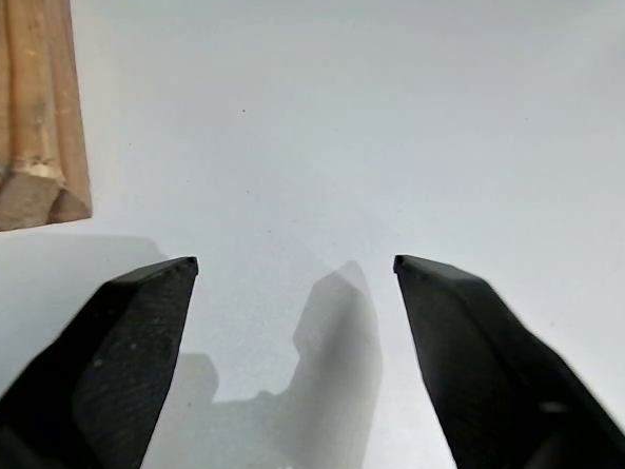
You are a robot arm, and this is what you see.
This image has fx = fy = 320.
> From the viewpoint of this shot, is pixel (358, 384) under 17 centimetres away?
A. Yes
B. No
A.
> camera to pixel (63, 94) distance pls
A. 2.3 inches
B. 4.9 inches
B.
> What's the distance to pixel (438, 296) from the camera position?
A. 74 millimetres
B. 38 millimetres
A.
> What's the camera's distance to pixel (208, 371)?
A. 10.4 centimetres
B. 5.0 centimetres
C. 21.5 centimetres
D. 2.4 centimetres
A.
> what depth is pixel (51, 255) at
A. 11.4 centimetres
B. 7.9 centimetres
A.
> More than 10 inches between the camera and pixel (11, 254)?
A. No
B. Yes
A.
